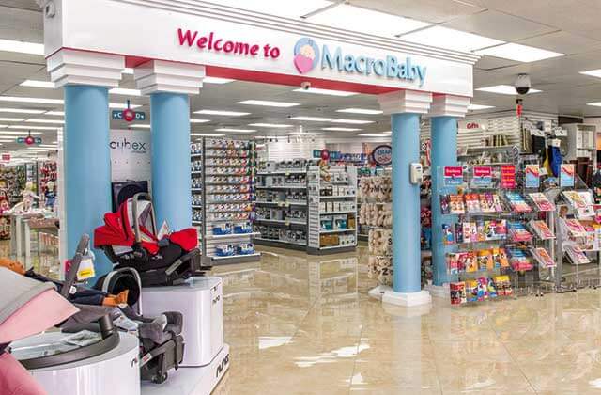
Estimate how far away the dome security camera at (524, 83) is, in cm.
932.0
